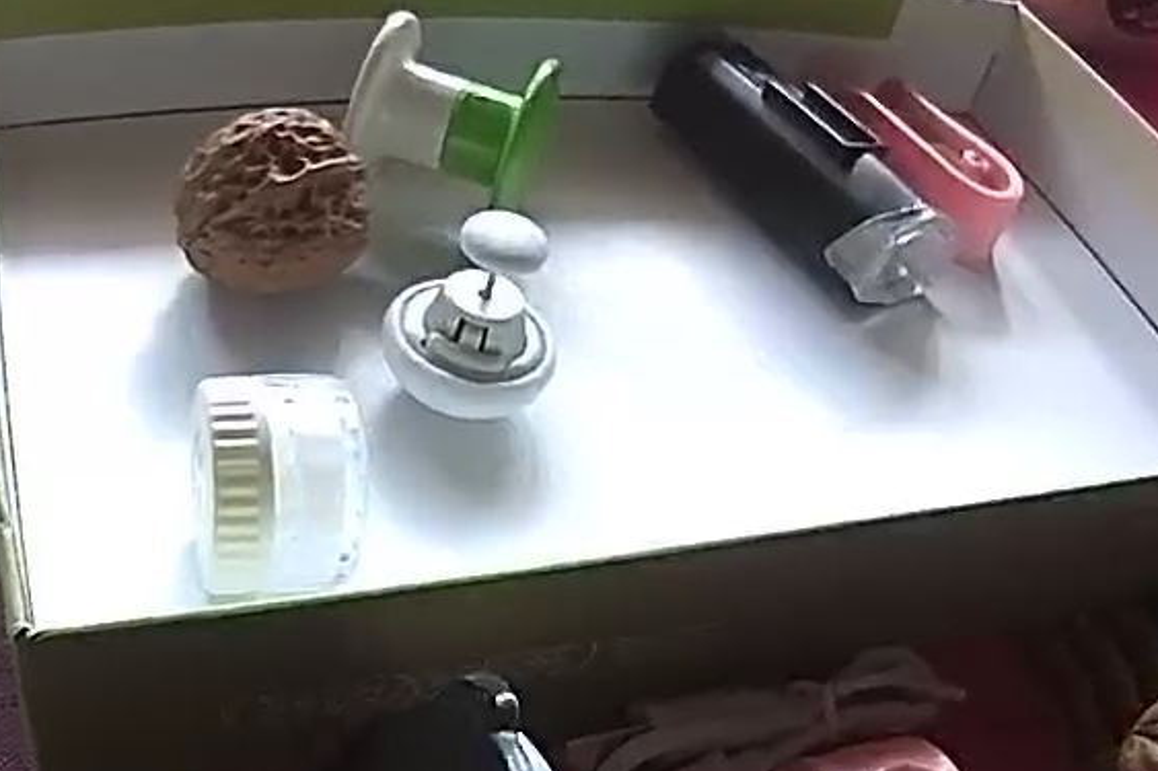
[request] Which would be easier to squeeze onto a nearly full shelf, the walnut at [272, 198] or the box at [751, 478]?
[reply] the walnut
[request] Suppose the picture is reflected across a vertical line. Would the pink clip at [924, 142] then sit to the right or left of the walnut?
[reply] left
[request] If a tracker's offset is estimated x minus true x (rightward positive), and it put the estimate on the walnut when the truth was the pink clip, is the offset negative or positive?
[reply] negative
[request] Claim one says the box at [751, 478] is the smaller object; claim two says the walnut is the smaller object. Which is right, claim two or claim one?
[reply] claim two
